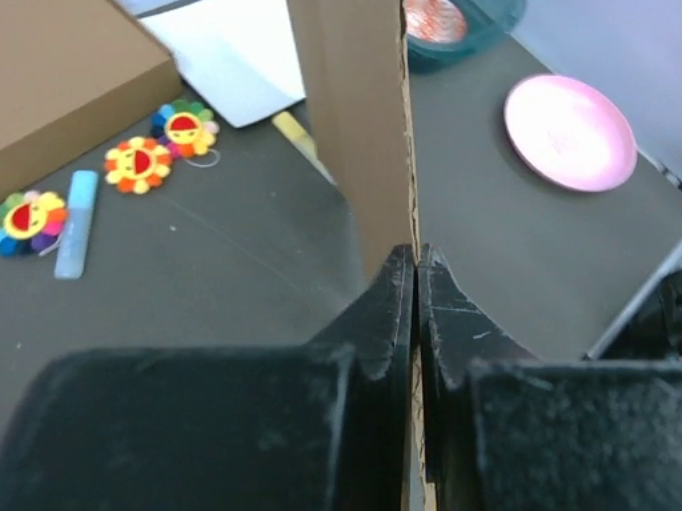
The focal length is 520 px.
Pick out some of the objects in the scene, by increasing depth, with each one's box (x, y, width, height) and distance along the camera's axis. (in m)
1. light blue tube: [55, 170, 44, 109]; 0.512 m
2. colorful flower toy: [105, 137, 67, 57]; 0.568 m
3. colorful flower toy: [151, 100, 67, 58]; 0.604 m
4. pink plate: [504, 75, 134, 117]; 0.763 m

